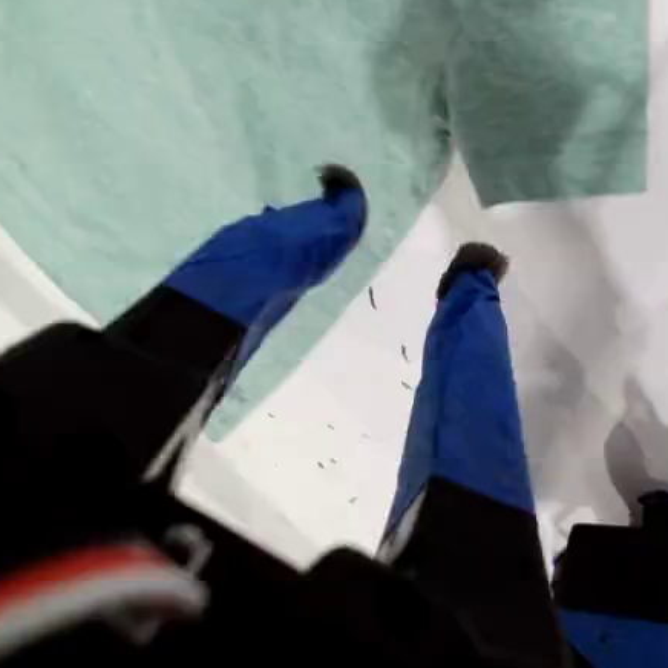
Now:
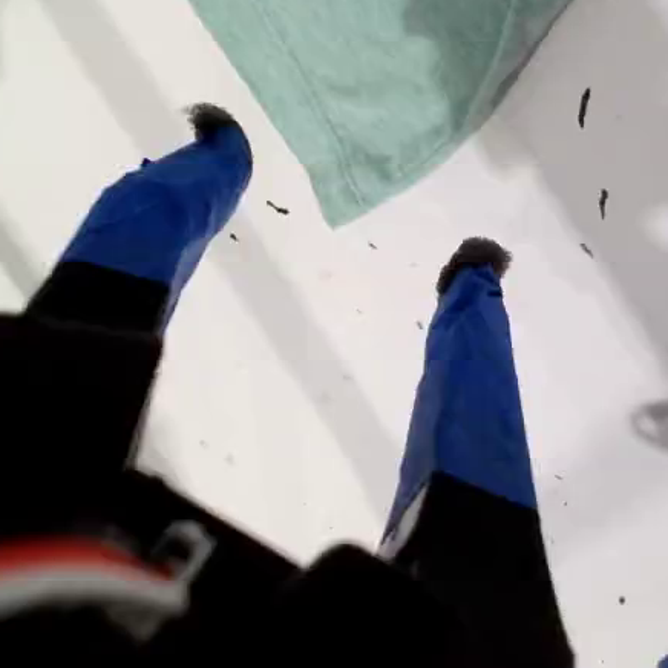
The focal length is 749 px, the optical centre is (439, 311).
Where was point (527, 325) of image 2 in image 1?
[360, 419]
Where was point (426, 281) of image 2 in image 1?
[284, 409]
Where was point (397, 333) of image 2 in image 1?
[277, 454]
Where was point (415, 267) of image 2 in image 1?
[273, 401]
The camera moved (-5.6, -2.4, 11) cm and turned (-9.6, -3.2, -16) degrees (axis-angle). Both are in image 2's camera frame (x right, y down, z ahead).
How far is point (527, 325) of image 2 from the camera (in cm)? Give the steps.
Same point in image 1: (360, 419)
Lens distortion: small
Without the rotation = (360, 419) rotated by (9.6, 3.2, 16) degrees = (393, 274)
Parallax in x = 393 − 527 = -134 px
Pixels from centre = 393 − 439 = -46 px
Depth = (focal length × move right − pixels from centre × move ahead) ÷ parallax = (749 × (-5.6) − (-46) × 11) ÷ (-134) = (-4194.4 − (-506)) ÷ (-134) = -3688.4 ÷ (-134) = 27.5 cm
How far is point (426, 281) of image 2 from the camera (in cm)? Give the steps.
Same point in image 1: (284, 409)
Lens distortion: small
Without the rotation = (284, 409) rotated by (9.6, 3.2, 16) degrees = (324, 244)
Parallax in x = 324 − 426 = -102 px
Pixels from centre = 324 − 439 = -115 px
Depth = (focal length × move right − pixels from centre × move ahead) ÷ parallax = (749 × (-5.6) − (-115) × 11) ÷ (-102) = (-4194.4 − (-1265)) ÷ (-102) = -2929.4 ÷ (-102) = 28.7 cm
